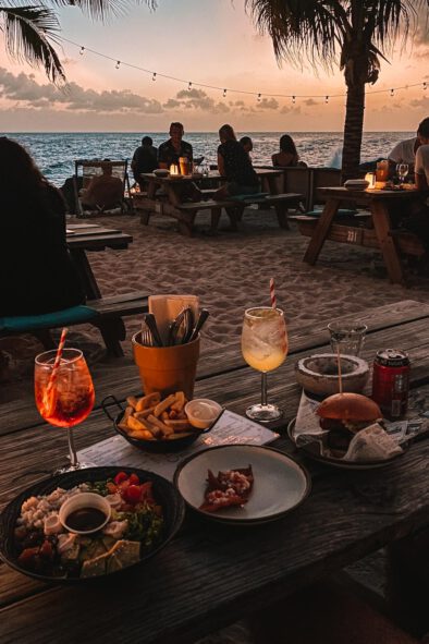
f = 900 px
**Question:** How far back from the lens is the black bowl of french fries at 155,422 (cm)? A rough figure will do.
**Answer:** approximately 147 cm

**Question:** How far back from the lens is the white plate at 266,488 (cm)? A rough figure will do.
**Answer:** approximately 137 cm

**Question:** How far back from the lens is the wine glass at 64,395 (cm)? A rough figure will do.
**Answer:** approximately 140 cm

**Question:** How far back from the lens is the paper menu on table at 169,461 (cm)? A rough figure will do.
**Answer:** approximately 146 cm

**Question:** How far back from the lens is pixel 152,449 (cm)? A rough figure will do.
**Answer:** approximately 146 cm

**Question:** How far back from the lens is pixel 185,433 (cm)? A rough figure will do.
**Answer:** approximately 146 cm

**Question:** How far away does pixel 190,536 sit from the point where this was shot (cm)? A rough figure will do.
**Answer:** approximately 129 cm

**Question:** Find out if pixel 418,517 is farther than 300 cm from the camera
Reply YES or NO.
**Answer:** NO

